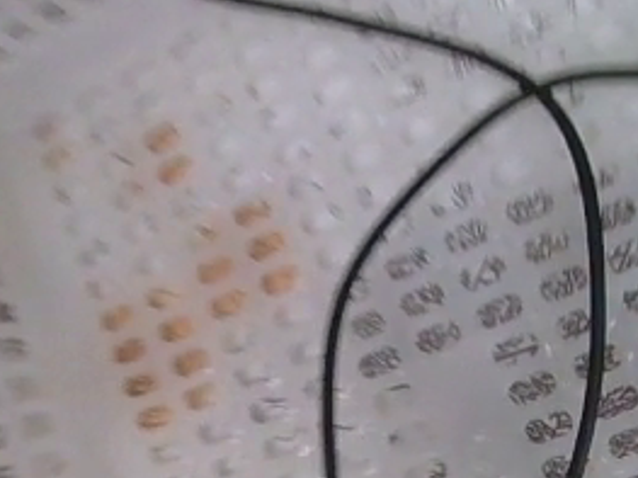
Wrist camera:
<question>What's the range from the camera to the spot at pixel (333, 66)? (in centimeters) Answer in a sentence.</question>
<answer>Along the camera's viewing axis, the spot at pixel (333, 66) is 23.4 centimeters out.</answer>
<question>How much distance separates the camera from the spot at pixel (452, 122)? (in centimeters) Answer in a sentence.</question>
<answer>The camera sees the spot at pixel (452, 122) at a depth of 22.2 centimeters.</answer>
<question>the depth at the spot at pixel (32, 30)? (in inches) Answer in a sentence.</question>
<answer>From the lens, the spot at pixel (32, 30) is about 9.9 inches away.</answer>
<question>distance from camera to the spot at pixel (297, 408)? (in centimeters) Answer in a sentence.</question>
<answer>The range from the camera to the spot at pixel (297, 408) is 23.4 centimeters.</answer>
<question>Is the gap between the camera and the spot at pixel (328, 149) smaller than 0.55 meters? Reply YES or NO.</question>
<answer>YES</answer>
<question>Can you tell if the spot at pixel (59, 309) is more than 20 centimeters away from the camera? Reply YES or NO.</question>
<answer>YES</answer>
